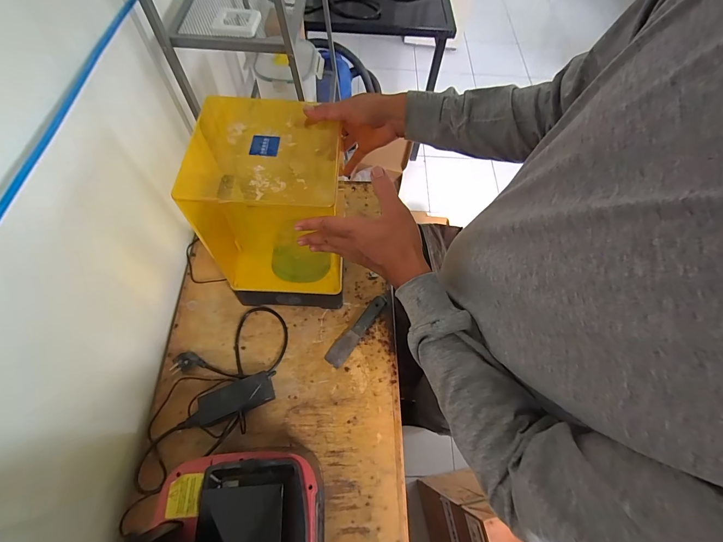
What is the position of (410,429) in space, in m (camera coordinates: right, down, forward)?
(0.194, 0.626, 1.282)

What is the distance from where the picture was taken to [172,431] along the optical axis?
0.610 metres

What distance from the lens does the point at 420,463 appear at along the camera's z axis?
3.964 feet

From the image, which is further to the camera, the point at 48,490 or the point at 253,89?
the point at 253,89

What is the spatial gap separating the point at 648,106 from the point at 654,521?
24.7 centimetres

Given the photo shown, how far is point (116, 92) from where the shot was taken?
1.872 ft

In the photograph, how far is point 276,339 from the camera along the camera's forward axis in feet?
2.331

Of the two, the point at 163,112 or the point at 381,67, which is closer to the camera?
the point at 163,112

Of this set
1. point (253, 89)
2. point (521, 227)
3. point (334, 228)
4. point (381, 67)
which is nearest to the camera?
point (521, 227)

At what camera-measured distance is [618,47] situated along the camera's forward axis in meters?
0.308

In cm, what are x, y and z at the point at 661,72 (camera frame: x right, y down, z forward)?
(19.1, -12.6, 20.7)

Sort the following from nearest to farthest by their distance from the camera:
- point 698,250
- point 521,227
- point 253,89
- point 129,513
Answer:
point 698,250, point 521,227, point 129,513, point 253,89

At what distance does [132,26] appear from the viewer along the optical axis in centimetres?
56.0

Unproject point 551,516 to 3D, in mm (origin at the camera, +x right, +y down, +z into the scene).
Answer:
(132, 171, 226)

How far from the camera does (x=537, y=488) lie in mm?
245

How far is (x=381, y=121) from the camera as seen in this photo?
0.500 metres

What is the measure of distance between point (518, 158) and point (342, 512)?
2.149 feet

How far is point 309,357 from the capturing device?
69.6 centimetres

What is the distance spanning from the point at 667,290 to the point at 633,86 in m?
0.149

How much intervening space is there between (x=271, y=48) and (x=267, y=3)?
0.747 m

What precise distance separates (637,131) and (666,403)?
0.168 metres

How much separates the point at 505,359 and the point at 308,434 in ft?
1.536

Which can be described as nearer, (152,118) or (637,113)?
(637,113)
